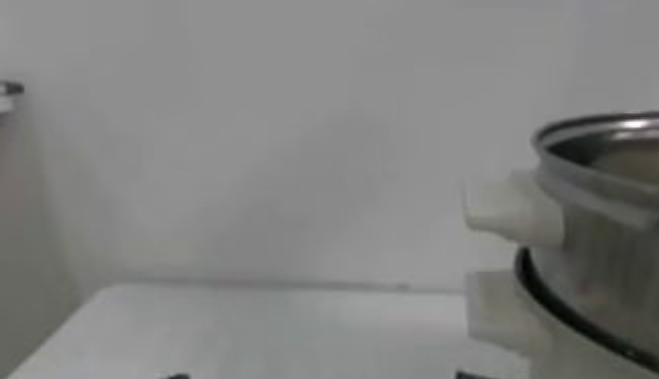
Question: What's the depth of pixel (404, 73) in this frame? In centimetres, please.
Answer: 66.0 centimetres.

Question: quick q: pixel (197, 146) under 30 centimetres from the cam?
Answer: No.

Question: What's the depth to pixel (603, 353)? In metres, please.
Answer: 0.286 metres.

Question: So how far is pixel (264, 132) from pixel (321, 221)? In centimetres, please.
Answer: 11.0 centimetres.

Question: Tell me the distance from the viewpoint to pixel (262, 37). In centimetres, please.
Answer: 66.3 centimetres.

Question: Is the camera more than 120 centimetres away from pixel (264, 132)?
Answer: No.

